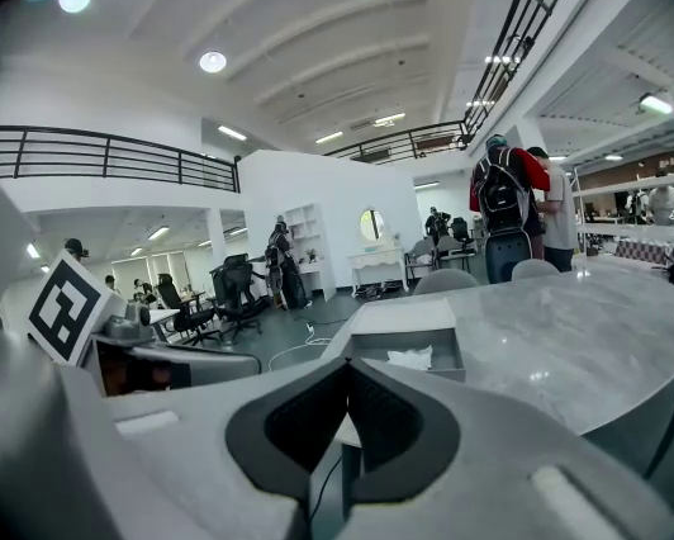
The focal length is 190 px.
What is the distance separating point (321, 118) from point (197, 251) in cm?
669.9

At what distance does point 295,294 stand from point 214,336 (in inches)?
57.99

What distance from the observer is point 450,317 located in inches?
14.95

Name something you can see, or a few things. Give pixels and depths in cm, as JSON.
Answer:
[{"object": "backpack", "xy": [506, 212], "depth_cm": 99.3}, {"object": "box", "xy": [444, 353], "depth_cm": 36.1}]

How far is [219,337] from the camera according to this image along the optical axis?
8.468ft

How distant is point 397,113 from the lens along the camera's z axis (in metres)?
5.802

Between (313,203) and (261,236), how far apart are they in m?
1.550

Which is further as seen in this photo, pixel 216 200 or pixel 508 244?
pixel 216 200

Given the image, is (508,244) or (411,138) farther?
(411,138)

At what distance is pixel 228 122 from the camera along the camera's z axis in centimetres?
422.6

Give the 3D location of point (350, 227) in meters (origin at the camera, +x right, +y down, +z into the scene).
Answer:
(0.251, -0.819, 3.620)

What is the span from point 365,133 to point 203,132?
5649 mm

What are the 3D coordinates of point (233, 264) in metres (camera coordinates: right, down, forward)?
(-1.367, -0.070, 2.396)

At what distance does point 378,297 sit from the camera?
3.047m

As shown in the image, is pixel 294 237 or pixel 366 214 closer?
pixel 366 214

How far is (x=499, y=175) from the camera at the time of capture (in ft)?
3.112

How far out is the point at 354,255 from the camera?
3.371 meters

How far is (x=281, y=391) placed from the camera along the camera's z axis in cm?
7.0
